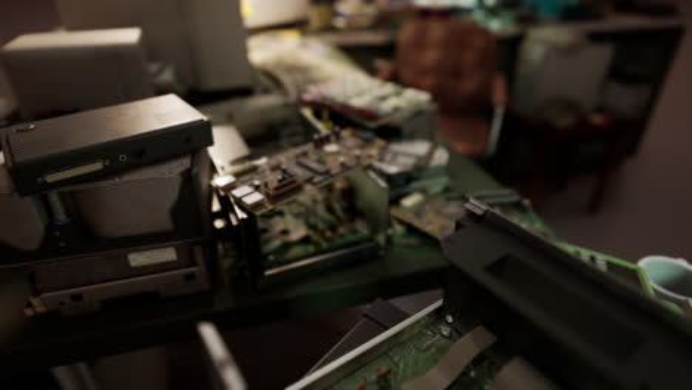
- Given the computer component stack at (306, 207) and the dismantled computer part at (119, 276), return the one closer to the camera.
- the dismantled computer part
- How far away from the viewer does the surface at (519, 247) sit?
- around 17.4in
- Given the surface at (25, 149) and the surface at (101, 16), return the one farther from the camera.
- the surface at (101, 16)
- the depth at the surface at (82, 98)?
- around 26.7in
- Could you work out the distance between the computer component stack at (306, 207) and the dismantled computer part at (119, 276)?
- around 8.2in
- Distance between the surface at (519, 247) and the surface at (82, 98) please
- around 19.4in
- Work out how far the surface at (25, 149) is from the surface at (101, 16).
- around 13.2in
